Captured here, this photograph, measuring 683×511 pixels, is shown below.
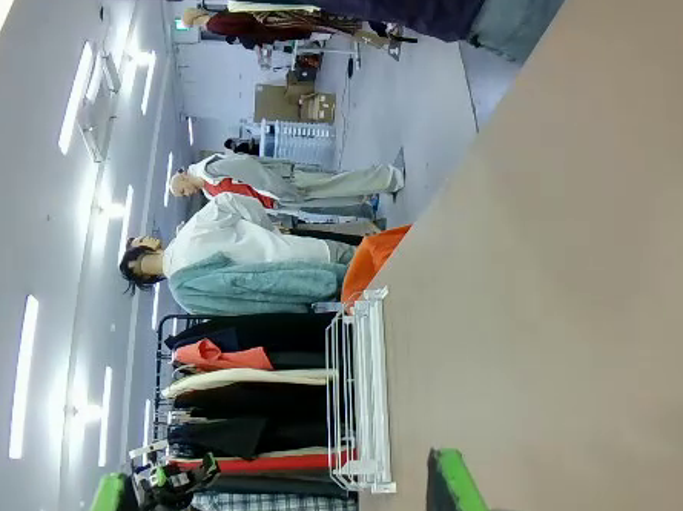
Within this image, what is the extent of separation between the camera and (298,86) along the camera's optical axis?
5.325 metres

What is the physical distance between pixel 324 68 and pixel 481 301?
5.079 m

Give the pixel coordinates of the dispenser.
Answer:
(364,392)

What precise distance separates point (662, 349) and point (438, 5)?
0.565 m

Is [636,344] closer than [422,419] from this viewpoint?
Yes

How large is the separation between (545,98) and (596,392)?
29.0cm

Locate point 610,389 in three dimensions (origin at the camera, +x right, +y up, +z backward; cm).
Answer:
(21.6, -10.3, -40.0)

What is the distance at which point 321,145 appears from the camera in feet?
17.899

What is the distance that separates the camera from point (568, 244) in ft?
1.582

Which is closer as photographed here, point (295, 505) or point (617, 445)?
point (617, 445)

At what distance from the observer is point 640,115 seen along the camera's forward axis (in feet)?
1.243

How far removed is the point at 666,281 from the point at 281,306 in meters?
1.869

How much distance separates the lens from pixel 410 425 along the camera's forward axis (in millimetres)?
887

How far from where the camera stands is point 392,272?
1077 millimetres

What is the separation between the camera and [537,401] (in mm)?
509

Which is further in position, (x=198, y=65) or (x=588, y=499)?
(x=198, y=65)

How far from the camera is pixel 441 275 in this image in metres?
0.815

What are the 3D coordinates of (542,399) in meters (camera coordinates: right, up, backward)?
(0.196, -0.137, -0.502)
